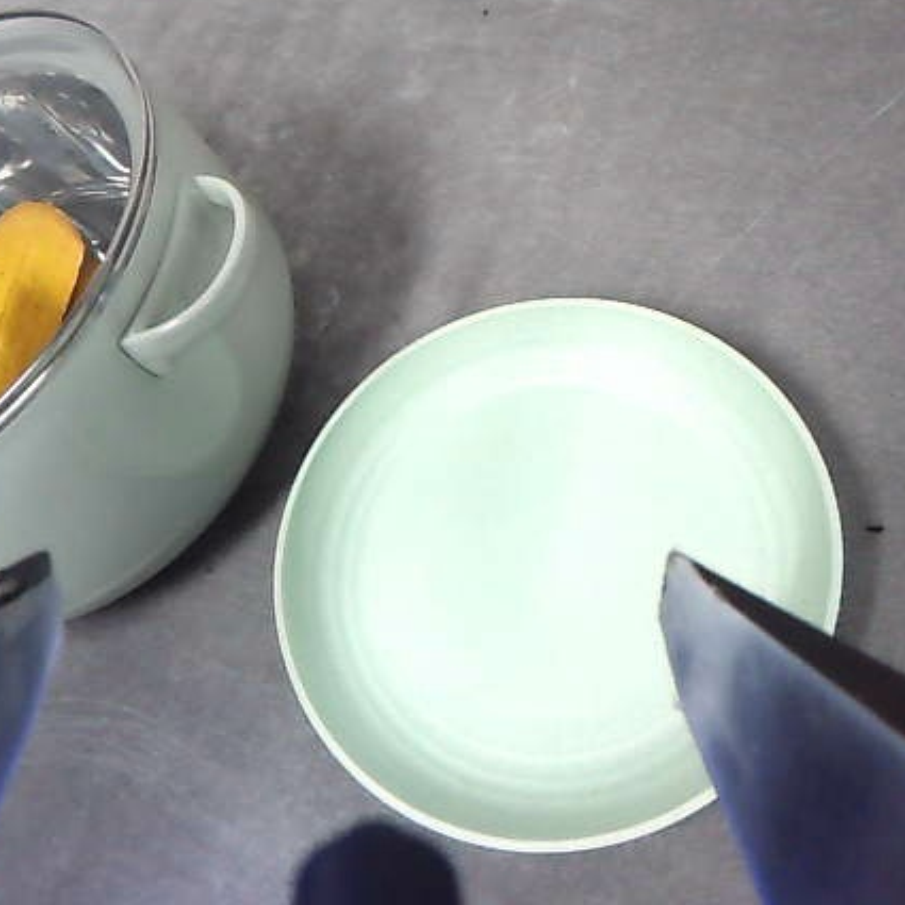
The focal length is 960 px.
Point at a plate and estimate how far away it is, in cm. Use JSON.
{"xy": [488, 509], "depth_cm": 37.6}
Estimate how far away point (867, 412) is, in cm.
34.1
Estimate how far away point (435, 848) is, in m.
0.332
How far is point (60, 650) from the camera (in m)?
0.429
